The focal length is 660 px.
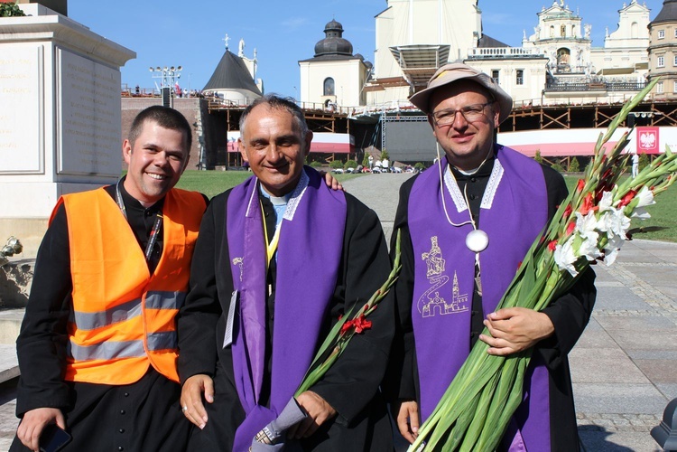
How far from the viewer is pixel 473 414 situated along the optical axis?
246 cm

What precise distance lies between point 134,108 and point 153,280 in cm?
5430

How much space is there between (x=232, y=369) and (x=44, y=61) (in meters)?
5.01

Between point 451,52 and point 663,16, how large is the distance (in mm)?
28072

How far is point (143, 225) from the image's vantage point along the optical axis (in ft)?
10.2

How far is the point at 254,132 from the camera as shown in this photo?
2881 millimetres

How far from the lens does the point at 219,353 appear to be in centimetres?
288

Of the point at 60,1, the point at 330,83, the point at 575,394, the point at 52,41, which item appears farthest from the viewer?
the point at 330,83

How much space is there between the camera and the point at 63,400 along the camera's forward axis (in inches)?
109

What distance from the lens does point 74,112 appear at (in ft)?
22.8

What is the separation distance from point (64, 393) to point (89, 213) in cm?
79

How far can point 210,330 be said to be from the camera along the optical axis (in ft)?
9.68

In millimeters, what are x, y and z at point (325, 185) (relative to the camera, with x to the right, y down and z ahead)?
(-62, -189, 3096)

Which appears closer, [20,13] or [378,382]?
[378,382]

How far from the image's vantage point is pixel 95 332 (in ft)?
9.49

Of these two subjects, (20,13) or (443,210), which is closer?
(443,210)

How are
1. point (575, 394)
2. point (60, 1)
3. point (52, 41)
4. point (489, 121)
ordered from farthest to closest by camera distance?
point (60, 1), point (52, 41), point (575, 394), point (489, 121)

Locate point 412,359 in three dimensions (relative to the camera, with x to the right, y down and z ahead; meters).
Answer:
(0.32, 0.58, 2.86)

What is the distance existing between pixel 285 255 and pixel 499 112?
3.64ft

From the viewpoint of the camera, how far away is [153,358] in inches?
115

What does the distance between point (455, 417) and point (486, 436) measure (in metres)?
0.13

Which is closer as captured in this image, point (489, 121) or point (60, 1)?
point (489, 121)

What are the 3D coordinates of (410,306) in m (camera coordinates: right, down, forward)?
(0.31, 0.35, 2.87)
